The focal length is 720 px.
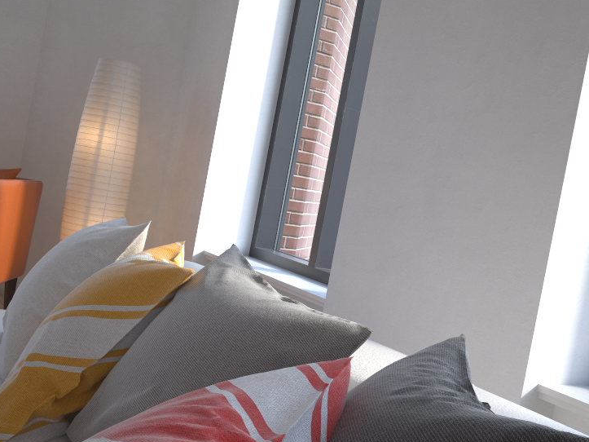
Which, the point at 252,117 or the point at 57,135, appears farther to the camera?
the point at 57,135

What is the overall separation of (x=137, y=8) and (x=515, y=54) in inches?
118

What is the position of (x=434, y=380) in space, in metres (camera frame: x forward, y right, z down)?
(0.83, 0.16, 0.18)

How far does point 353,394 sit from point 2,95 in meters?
4.32

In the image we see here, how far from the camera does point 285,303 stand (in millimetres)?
1240

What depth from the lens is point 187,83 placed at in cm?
434

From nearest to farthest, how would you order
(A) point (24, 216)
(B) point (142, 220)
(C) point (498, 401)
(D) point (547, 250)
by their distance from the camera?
(C) point (498, 401) < (D) point (547, 250) < (A) point (24, 216) < (B) point (142, 220)

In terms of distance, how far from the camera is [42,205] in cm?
467

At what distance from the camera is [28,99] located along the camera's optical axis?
4.68 metres

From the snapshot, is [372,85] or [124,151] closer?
[372,85]

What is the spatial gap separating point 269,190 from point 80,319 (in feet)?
8.69

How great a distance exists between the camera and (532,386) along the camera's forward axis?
2000 mm

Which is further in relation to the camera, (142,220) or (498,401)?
(142,220)

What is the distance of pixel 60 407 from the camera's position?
4.64 feet

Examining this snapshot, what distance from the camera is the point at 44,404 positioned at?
139 cm

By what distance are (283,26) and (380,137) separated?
1.62 m

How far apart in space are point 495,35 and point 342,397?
1.73 meters

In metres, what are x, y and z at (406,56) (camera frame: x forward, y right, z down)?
(2.61, 0.40, -0.59)

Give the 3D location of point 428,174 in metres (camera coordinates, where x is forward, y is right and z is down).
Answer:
(2.42, 0.45, -0.15)

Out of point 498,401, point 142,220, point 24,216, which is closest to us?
point 498,401

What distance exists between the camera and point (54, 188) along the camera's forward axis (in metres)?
4.65

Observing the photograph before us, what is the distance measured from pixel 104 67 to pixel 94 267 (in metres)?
2.48

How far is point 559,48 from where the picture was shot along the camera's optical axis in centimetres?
203
